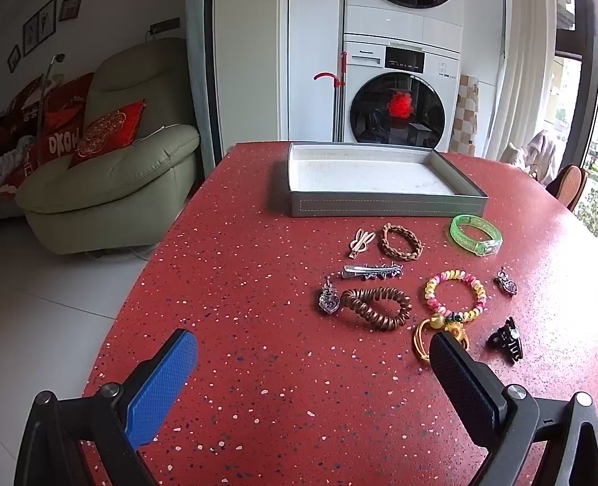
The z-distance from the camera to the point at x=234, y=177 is 46.1 centimetres.
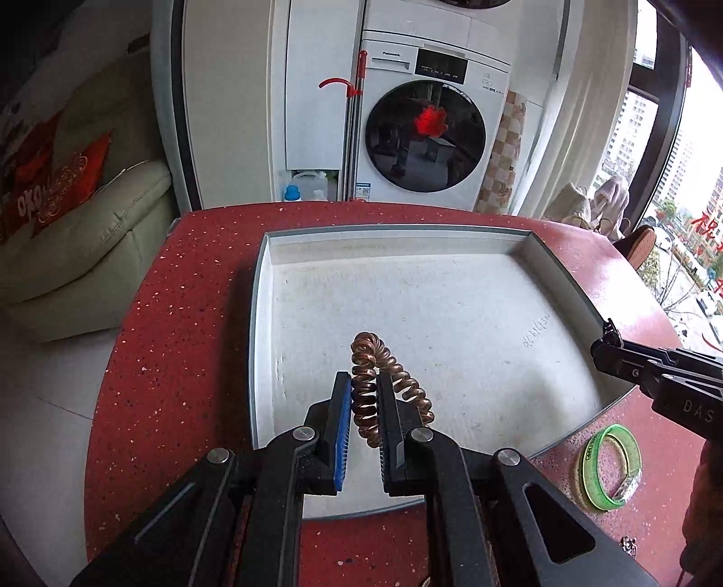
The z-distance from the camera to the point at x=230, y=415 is 15.3 centimetres.
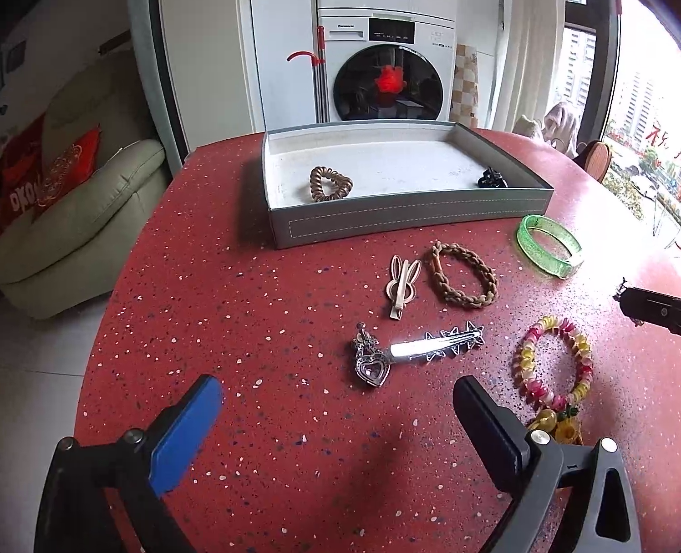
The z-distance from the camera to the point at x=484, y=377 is 13.5 centimetres.
